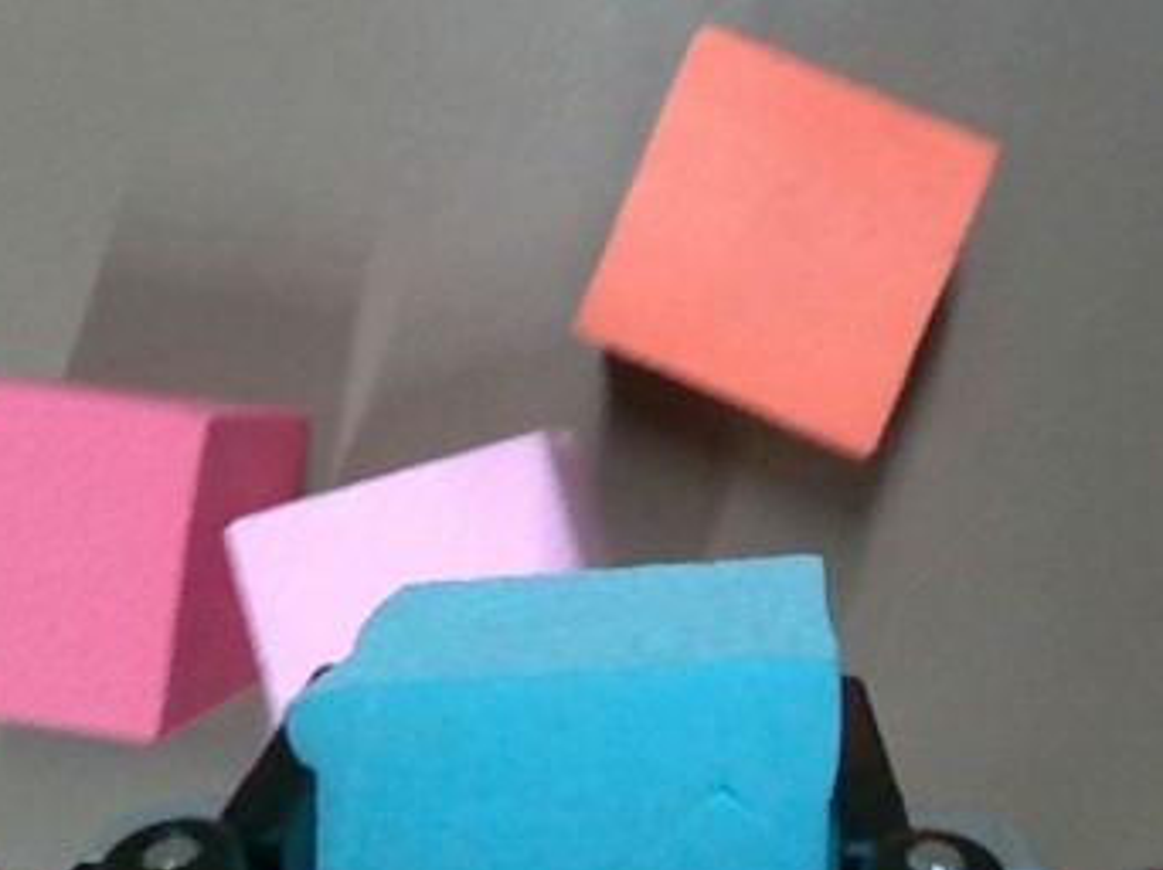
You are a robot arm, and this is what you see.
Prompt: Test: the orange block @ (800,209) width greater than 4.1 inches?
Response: no

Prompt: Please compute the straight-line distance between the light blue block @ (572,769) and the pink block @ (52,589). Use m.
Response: Around 0.156 metres.

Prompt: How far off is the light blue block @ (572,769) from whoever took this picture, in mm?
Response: 123 millimetres or so.

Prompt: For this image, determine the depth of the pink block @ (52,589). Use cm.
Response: Its depth is about 24.0 centimetres.

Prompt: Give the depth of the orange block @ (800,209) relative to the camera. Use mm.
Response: Maybe 241 millimetres.

